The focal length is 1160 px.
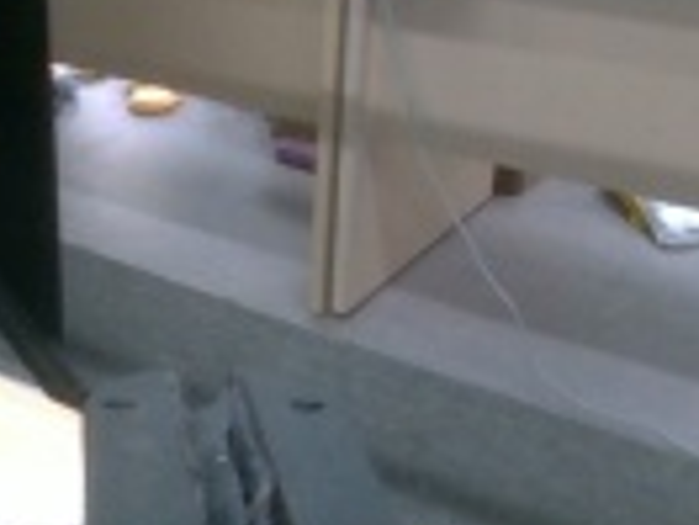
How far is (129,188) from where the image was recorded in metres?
2.303

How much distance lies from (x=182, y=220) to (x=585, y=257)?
0.717 m

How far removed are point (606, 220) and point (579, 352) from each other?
1.537 feet

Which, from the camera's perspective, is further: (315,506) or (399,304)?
(399,304)

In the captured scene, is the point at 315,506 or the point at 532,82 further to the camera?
the point at 532,82

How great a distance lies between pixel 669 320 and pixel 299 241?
2.035 feet

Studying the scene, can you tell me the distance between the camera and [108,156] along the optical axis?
2419mm

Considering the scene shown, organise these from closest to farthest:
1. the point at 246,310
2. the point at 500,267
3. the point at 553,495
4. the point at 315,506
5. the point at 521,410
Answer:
1. the point at 315,506
2. the point at 553,495
3. the point at 521,410
4. the point at 246,310
5. the point at 500,267

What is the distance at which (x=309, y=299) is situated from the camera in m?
1.931

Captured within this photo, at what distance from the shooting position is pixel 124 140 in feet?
8.179

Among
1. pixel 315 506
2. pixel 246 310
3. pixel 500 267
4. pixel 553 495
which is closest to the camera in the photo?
pixel 315 506

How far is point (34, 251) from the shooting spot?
1.480 meters

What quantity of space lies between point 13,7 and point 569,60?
2.336 ft

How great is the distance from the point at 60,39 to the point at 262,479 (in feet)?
6.528

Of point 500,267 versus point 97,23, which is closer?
point 97,23

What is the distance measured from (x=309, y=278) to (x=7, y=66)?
698mm

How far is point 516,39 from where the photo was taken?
1.613 meters

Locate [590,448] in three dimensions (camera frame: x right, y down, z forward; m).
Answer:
(0.323, 0.259, 1.674)

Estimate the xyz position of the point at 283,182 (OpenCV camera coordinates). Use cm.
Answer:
(-13.7, -15.5, 233.7)

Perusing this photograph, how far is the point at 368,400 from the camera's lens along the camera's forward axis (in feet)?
5.707

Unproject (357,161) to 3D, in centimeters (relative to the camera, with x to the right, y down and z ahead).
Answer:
(0.5, -14.9, 181.1)

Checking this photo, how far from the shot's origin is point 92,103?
8.819 ft

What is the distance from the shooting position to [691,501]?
1.593 m
